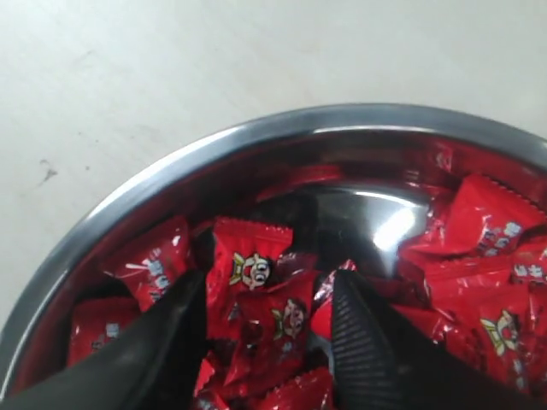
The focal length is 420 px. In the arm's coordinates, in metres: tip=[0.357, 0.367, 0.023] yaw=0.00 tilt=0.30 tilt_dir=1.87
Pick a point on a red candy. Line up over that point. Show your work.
Red candy: at (99, 319)
Going straight down, the gripper lands at: (273, 283)
Gap right in the picture ≈ -0.055 m
Gap up in the picture ≈ -0.013 m
Picture right, in the arm's axes = (cos(yaw), sin(yaw)) = (cos(0.00), sin(0.00)) = (1.000, 0.000)
Picture up, in the arm's axes = (-sin(yaw), cos(yaw)) = (0.000, 1.000)
Move = gap right × picture right + gap up × picture up = -0.055 × (1.000, 0.000) + (-0.013) × (0.000, 1.000) = (-0.055, -0.013) m
New position = tip + move = (0.357, 0.367) + (-0.055, -0.013) = (0.302, 0.354) m
Length of the move = √((-0.055)² + (-0.013)²) = 0.057 m
Lined up to begin with (within 0.02 m)? 0.057 ≥ 0.02, so no
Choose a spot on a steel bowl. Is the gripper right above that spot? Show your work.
Steel bowl: at (391, 149)
Going straight down, the gripper lands at: (273, 283)
Gap right in the picture ≈ 0.035 m
Gap up in the picture ≈ 0.044 m
Picture right, in the arm's axes = (cos(yaw), sin(yaw)) = (cos(0.00), sin(0.00)) = (1.000, 0.000)
Picture up, in the arm's axes = (-sin(yaw), cos(yaw)) = (0.000, 1.000)
Move = gap right × picture right + gap up × picture up = 0.035 × (1.000, 0.000) + 0.044 × (0.000, 1.000) = (0.035, 0.044) m
New position = tip + move = (0.357, 0.367) + (0.035, 0.044) = (0.392, 0.411) m
Length of the move = √(0.035² + 0.044²) = 0.056 m
Lined up (within 0.02 m)? 0.056 ≥ 0.02, so no
